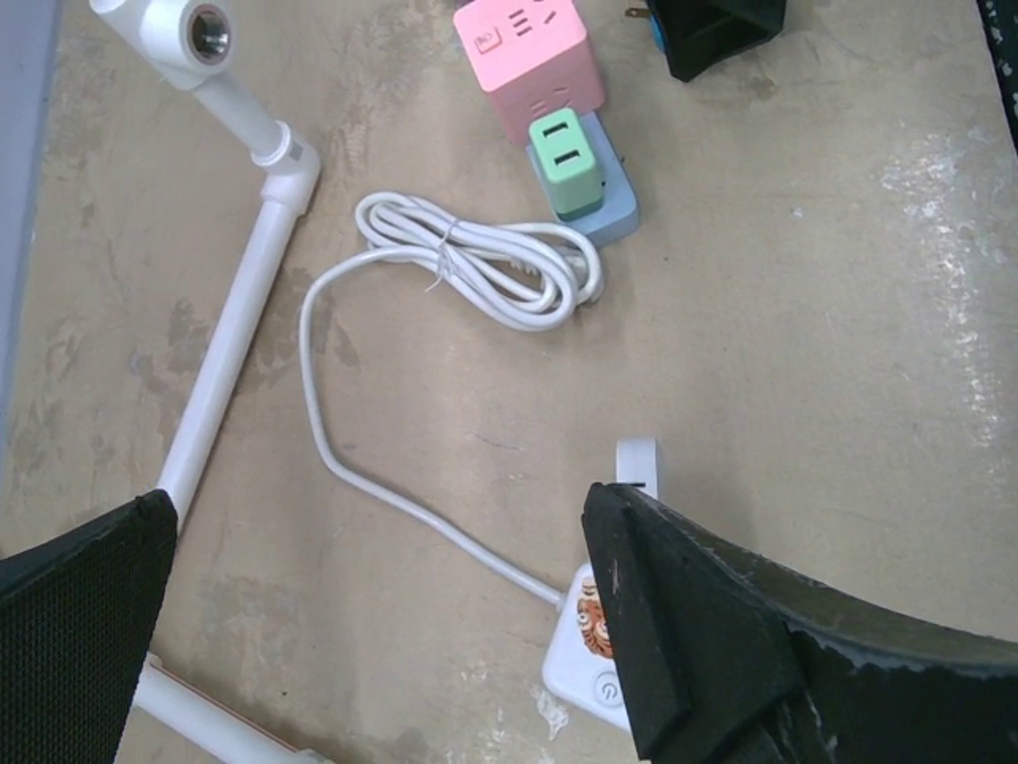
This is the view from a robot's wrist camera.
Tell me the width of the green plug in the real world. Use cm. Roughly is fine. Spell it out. three centimetres
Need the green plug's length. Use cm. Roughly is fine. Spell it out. five centimetres
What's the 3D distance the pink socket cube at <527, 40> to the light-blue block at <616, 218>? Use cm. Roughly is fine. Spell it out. ten centimetres
